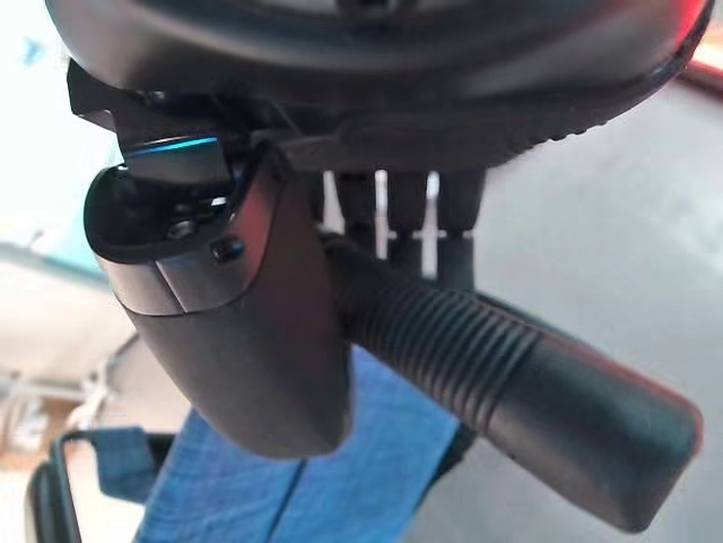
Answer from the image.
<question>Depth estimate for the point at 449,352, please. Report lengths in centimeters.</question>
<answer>8.8 centimeters from the camera.</answer>
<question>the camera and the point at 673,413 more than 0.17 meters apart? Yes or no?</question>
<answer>No.</answer>
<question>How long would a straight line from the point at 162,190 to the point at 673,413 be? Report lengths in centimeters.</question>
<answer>Estimated: 10.6 centimeters.</answer>
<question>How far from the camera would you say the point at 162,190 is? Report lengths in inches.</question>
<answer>The camera is 2.3 inches from the point at 162,190.</answer>
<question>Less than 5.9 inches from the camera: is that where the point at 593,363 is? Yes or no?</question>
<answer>Yes.</answer>
